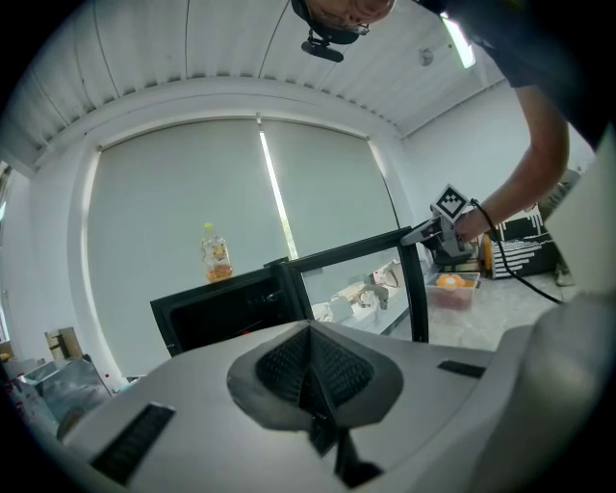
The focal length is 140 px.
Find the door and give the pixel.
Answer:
(385,279)

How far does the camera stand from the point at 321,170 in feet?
4.772

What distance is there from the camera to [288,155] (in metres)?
1.304

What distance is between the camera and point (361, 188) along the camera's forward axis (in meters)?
1.692

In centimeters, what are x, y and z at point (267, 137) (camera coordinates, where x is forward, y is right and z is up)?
(123.2, -39.0, 113.8)

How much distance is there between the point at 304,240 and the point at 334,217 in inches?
16.81

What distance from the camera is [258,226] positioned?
1105mm

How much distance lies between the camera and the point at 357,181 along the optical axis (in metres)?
1.678

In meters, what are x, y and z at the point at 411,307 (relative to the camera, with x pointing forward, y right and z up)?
(0.351, 0.308, -0.170)

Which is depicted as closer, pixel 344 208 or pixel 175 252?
pixel 175 252

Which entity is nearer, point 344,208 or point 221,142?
point 221,142

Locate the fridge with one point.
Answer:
[232,314]

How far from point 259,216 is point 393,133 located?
295.3 centimetres

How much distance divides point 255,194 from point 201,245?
0.825 m

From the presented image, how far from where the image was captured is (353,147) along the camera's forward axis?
1.778 m

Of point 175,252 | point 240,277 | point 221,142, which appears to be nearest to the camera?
point 240,277

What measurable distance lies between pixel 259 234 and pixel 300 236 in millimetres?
352

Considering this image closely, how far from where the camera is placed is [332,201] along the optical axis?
4.771 feet

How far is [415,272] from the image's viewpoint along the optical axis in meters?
0.337
